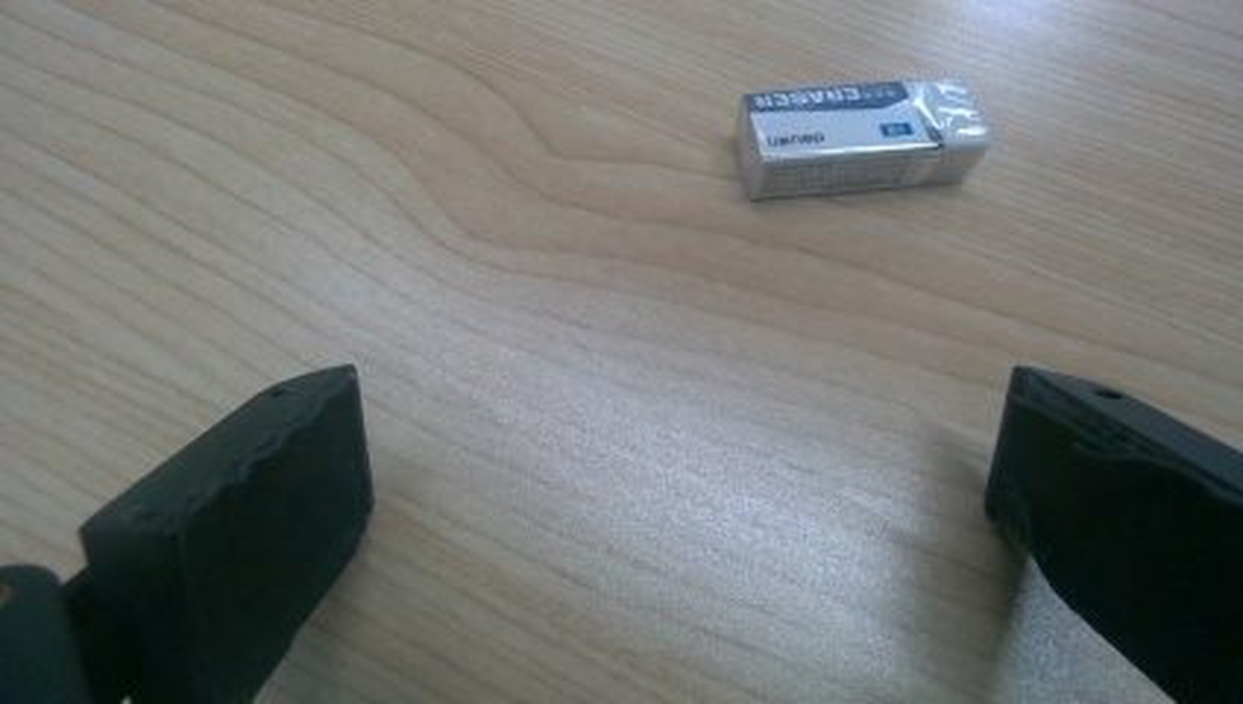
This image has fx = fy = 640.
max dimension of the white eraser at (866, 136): 44 mm
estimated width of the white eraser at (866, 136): 19 mm
